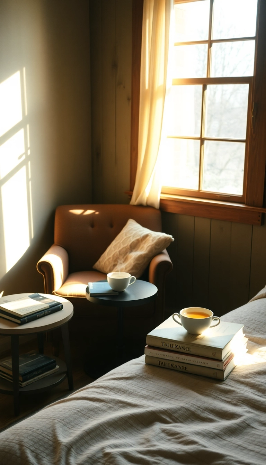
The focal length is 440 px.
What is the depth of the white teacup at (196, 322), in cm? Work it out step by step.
Edge pixels: (172, 319), (219, 319)
Real span ≈ 14.1 cm
Apparent span = 219 - 172 = 47 px
Depth = focal length × real span / apparent span = 440 × 14.1 / 47 = 132.0 cm
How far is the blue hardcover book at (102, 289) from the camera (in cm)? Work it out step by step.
Edge pixels: (87, 293), (118, 292)
Real span ≈ 16.4 cm
Apparent span = √((118 - 87)² + (293 - 292)²) = 31 px
Depth = focal length × real span / apparent span = 440 × 16.4 / 31 = 232.8 cm
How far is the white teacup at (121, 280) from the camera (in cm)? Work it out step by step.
Edge pixels: (107, 279), (136, 279)
Real span ≈ 15.5 cm
Apparent span = 136 - 107 = 29 px
Depth = focal length × real span / apparent span = 440 × 15.5 / 29 = 235.2 cm
